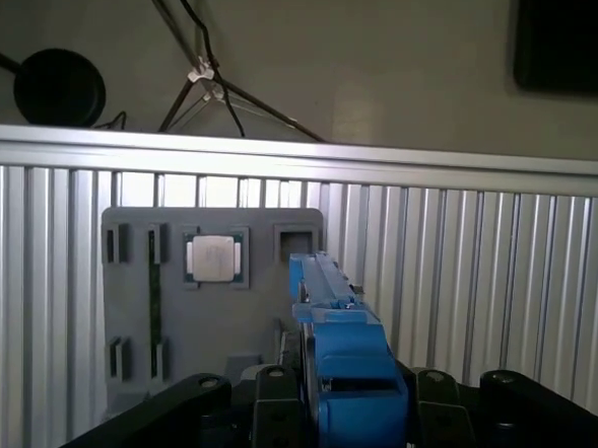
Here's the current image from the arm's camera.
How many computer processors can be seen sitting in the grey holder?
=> Just one
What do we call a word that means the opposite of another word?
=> An antonym
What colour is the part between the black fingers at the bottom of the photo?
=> The part between the black fingers is blue.
Estimate the camera's range to the spot at pixel column 219, row 315.
=> approx. 38.2 centimetres
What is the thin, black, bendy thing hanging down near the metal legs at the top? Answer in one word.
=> Cable
